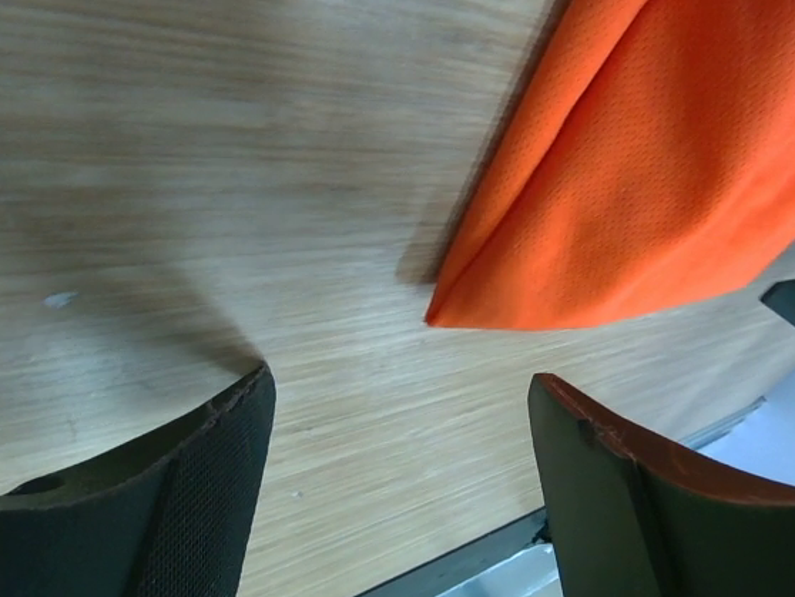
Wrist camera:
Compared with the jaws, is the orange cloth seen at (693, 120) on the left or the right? right
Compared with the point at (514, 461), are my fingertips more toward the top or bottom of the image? top
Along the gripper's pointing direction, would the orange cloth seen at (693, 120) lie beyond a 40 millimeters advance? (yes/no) no
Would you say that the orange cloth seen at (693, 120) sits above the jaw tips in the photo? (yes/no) yes
